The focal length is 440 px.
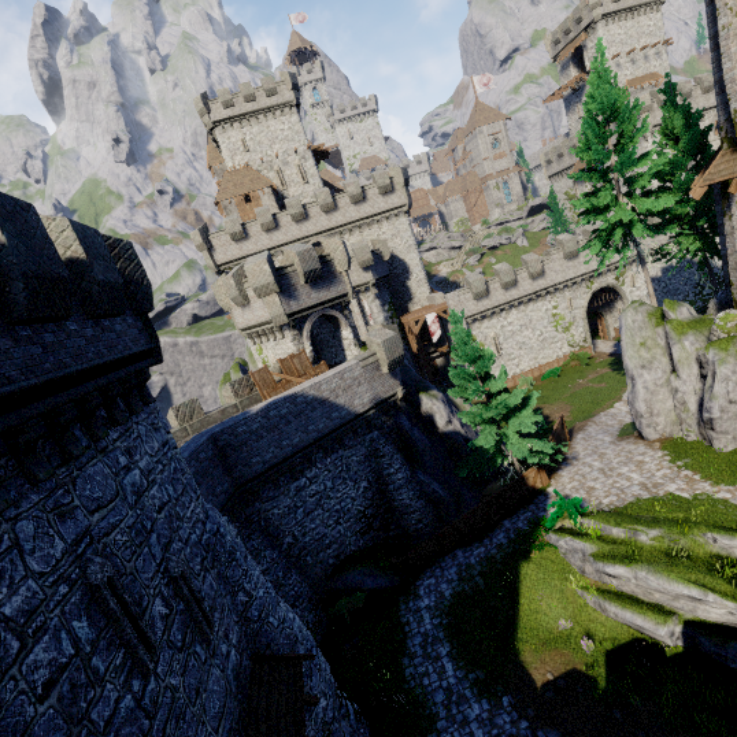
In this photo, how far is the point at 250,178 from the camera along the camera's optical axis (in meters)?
52.7

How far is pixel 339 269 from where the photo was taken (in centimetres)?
2760

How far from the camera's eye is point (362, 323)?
4186 cm

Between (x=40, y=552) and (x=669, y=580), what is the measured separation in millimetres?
15854

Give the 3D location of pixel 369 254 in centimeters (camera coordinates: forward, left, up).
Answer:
(4056, -13, 1030)

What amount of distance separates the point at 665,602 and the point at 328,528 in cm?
1442

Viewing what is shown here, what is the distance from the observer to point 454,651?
1621 cm

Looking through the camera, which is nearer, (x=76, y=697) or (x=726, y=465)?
(x=76, y=697)

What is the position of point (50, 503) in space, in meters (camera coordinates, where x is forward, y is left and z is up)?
(6.44, 4.57, -1.96)

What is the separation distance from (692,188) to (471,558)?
22.9m

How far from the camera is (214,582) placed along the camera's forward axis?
10839mm

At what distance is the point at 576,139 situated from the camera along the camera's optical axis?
60885 mm

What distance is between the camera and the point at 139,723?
6264mm

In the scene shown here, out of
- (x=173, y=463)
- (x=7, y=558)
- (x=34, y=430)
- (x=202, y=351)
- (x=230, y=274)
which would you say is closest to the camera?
(x=7, y=558)

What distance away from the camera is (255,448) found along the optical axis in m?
19.3

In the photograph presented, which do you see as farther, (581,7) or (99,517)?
(581,7)

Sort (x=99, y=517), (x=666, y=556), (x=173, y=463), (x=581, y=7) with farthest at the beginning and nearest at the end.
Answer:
(x=581, y=7) > (x=666, y=556) > (x=173, y=463) > (x=99, y=517)

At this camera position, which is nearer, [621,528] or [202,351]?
[621,528]

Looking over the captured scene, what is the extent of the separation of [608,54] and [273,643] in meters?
76.9

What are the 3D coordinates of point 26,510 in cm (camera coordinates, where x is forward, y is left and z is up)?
(596, 453, -190)

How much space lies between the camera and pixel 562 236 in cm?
4231

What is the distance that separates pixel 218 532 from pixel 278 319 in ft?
49.5

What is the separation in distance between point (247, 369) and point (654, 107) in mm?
54202
